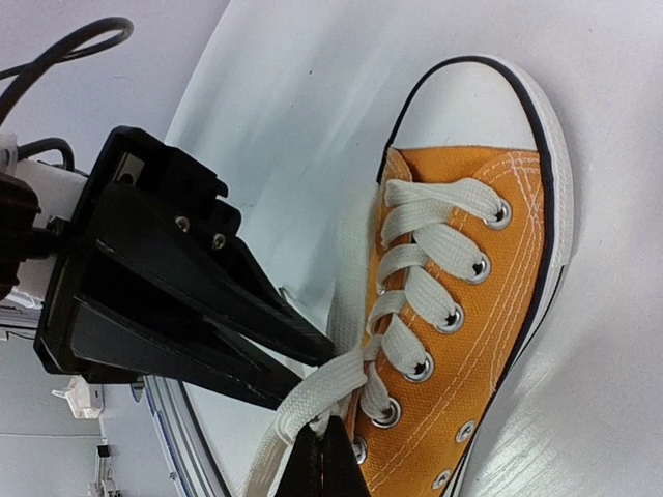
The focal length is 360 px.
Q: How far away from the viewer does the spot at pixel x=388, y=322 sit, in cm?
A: Around 10.8 cm
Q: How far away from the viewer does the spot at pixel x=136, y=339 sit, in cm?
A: Around 9.4 cm
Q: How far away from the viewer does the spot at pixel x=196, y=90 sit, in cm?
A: Around 46.7 cm
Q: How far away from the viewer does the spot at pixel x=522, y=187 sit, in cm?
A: Around 9.6 cm
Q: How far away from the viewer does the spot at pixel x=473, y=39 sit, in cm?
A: Around 15.5 cm
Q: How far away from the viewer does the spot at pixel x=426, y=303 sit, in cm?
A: Around 10.0 cm
